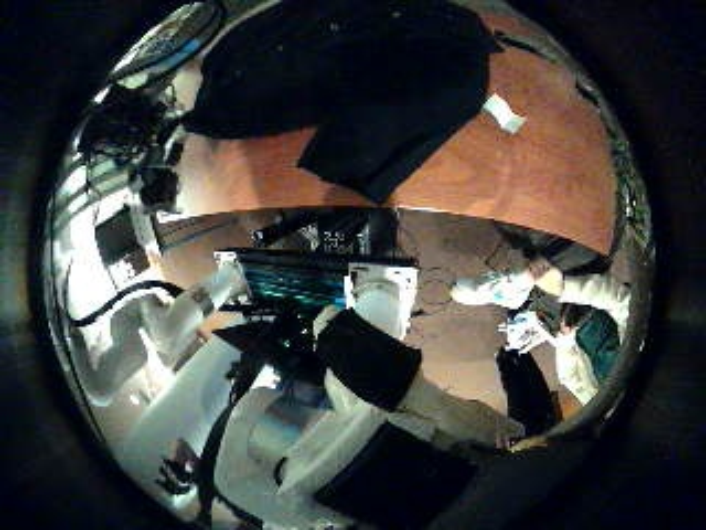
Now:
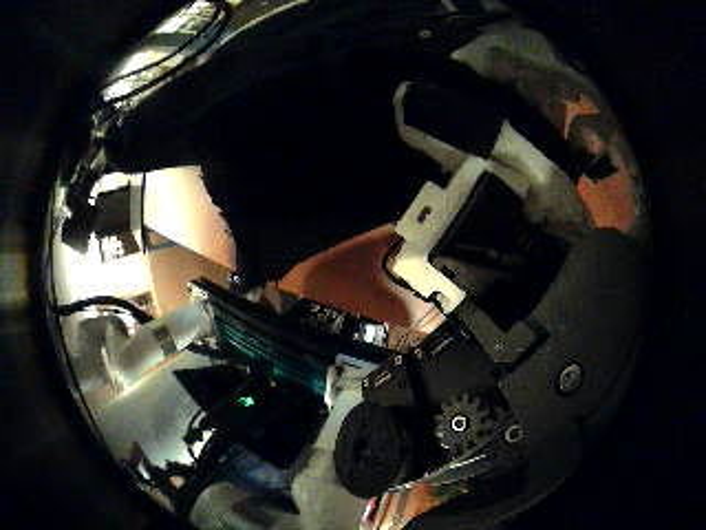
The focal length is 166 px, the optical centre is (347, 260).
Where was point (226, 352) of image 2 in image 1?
[256, 303]
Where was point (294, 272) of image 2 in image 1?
[309, 190]
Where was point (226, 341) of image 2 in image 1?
[256, 293]
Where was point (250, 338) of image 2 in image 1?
[278, 279]
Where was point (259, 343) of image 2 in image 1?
[285, 280]
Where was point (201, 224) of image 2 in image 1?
[231, 185]
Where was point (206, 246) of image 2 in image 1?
[237, 200]
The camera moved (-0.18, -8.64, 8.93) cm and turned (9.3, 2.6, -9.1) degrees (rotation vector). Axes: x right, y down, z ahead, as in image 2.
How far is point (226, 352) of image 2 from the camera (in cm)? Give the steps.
In image 1: (256, 303)
Lens distortion: too large to triangulate
Estimated depth ≈ 36.9 cm
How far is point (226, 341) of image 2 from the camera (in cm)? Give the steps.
In image 1: (256, 293)
Lens distortion: too large to triangulate
Estimated depth ≈ 35.6 cm
